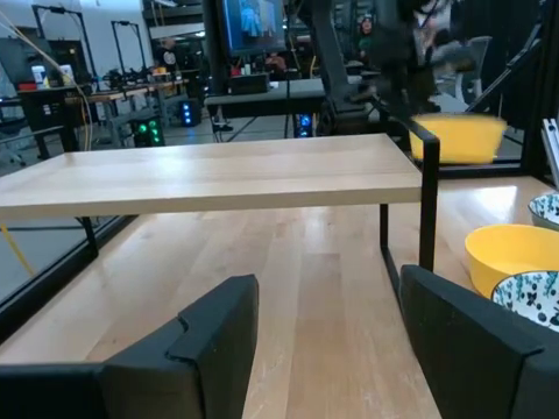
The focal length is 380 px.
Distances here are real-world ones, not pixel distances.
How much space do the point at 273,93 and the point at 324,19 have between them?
49.9 cm

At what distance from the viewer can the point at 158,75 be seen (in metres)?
3.904

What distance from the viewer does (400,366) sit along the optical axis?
310 millimetres

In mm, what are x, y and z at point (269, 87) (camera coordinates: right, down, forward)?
(-32, -408, 1270)

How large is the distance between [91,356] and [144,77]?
13.139 ft

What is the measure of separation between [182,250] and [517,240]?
0.431 metres

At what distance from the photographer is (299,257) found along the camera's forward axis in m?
0.500

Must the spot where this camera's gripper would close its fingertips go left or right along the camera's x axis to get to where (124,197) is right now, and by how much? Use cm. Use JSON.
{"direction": "left", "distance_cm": 13.6}

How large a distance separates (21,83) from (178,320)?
14.588 feet

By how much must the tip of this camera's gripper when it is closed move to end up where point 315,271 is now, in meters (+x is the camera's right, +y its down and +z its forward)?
(0.031, 0.057, 0.356)

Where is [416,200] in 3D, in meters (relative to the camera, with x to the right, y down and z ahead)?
(0.102, -0.007, 0.279)

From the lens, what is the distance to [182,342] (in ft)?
0.211

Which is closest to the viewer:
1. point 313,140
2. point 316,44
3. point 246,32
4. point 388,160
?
point 388,160

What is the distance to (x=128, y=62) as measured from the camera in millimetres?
3942

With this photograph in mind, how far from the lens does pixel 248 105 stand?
118.7 cm

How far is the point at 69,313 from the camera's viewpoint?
42.5cm

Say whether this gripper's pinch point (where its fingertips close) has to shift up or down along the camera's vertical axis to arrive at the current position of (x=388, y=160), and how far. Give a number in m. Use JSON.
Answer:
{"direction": "up", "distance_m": 0.065}

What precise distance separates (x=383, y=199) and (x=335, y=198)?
1.39 inches

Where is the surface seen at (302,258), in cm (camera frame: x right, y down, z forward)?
(3.0, 6.5, 49.6)

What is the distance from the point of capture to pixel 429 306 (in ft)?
0.281

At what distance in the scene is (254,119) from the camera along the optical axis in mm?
1241

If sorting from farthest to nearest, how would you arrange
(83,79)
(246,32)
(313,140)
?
(83,79) → (246,32) → (313,140)

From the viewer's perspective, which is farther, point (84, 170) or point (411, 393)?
point (84, 170)

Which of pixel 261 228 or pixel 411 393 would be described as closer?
pixel 411 393

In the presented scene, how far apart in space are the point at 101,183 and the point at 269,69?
44.63 inches

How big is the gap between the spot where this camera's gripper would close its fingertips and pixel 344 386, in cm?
22.6

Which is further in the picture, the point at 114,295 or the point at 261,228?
the point at 261,228
